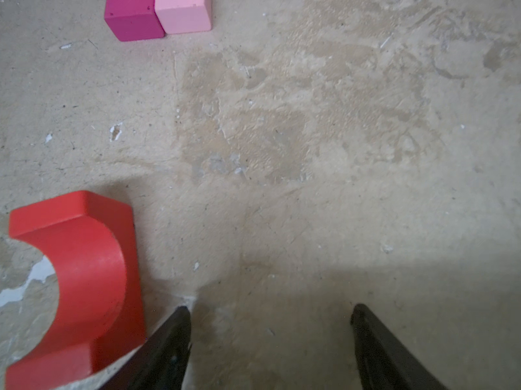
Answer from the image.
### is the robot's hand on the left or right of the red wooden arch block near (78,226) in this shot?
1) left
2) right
2

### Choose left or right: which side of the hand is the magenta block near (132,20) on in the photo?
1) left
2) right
1

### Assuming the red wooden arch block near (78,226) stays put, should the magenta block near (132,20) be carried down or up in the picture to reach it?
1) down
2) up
1

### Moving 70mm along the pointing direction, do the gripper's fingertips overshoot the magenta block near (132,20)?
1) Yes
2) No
2

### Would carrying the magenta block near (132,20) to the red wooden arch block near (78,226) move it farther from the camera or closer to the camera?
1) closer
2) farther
1

